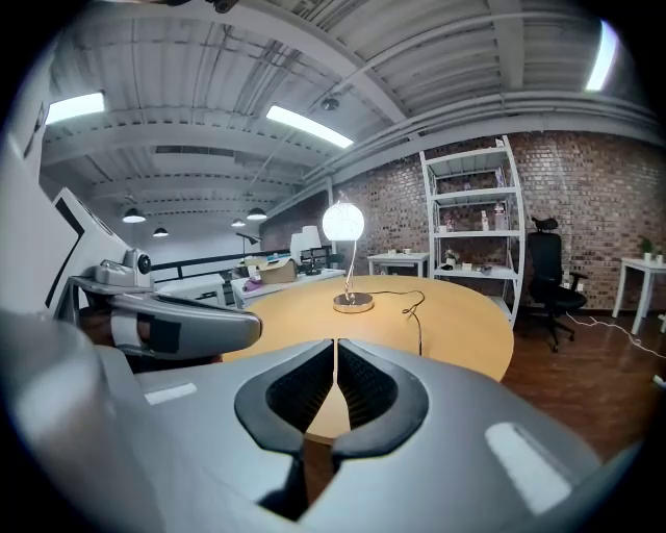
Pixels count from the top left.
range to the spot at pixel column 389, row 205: 2.5m.
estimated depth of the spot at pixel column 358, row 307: 0.5m.
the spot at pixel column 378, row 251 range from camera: 2.8m.
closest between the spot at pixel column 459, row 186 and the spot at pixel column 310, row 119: The spot at pixel column 310, row 119.
